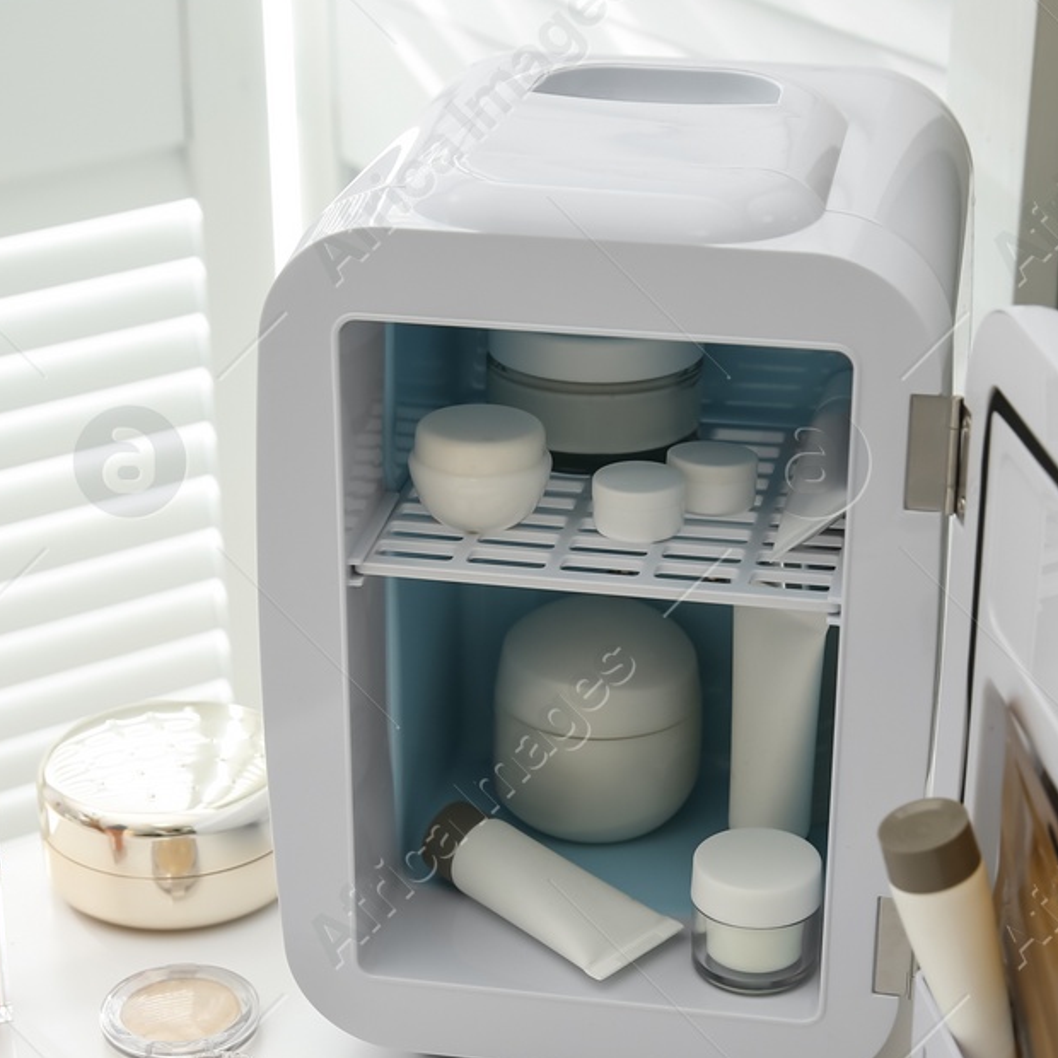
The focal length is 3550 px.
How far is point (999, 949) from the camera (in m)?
0.88
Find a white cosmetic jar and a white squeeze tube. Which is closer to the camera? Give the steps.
White cosmetic jar: at (594, 719), depth ~ 106.5 cm
White squeeze tube: at (954, 937), depth ~ 86.4 cm
Comparison: 86.4 < 106.5
Answer: white squeeze tube
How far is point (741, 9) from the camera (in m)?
1.28
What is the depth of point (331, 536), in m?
0.98
